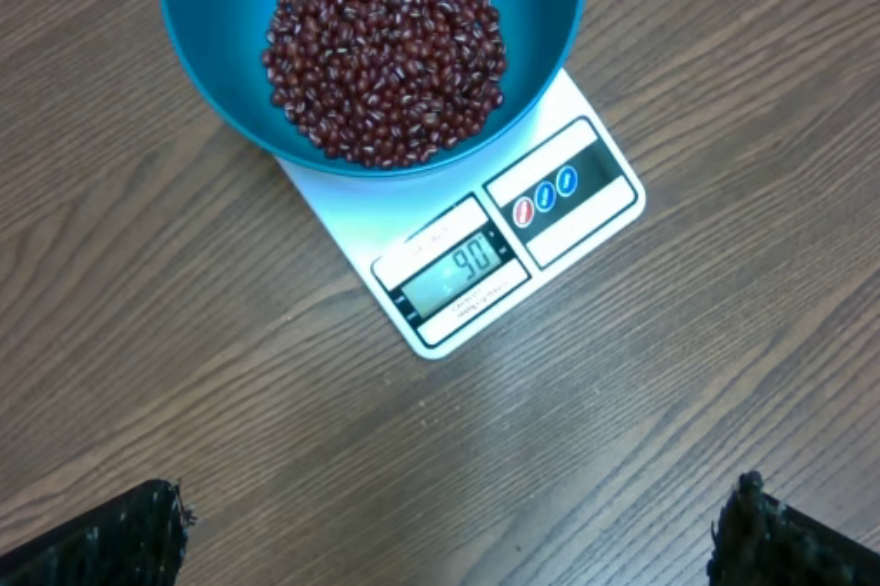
Estimate how much forward motion is left before the fingertips draw level with the blue bowl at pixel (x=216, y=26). Tell me briefly.
=> 8.2 inches or so.
How far should I advance the hand so its fingertips are level with the white scale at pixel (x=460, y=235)? Tell me briefly.
=> 8.5 inches along the approach axis.
From the wrist cam's point of view, where is the blue bowl relative to the gripper's aim, horizontally and vertically? Answer in a sentence.
=> Jog 4.2 inches left and 3.0 inches up.
